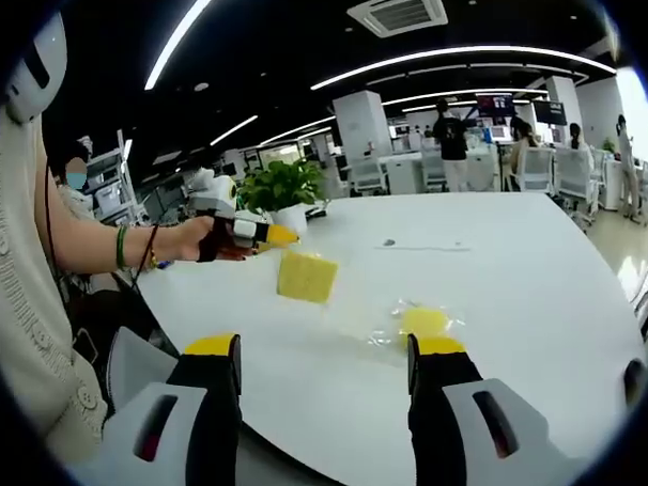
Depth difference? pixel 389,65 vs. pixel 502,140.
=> Around 1339 mm deeper.
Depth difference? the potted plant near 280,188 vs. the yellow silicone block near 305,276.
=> Around 470 mm deeper.
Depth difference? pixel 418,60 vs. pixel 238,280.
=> Around 2549 mm deeper.
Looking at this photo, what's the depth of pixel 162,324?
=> I'd estimate 523 mm.
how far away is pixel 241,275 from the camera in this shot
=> I'd estimate 727 mm.
